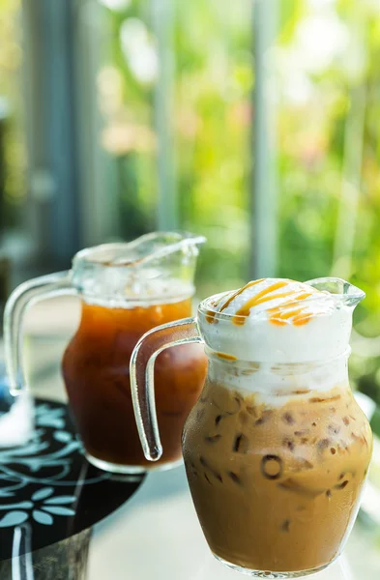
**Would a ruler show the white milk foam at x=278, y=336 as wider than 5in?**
Nope

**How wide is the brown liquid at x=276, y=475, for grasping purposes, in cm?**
8.4cm

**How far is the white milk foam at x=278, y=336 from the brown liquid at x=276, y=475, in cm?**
6.3cm

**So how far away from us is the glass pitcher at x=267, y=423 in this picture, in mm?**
562mm

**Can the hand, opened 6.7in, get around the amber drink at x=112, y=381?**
Yep

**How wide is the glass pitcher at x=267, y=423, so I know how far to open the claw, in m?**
0.106m

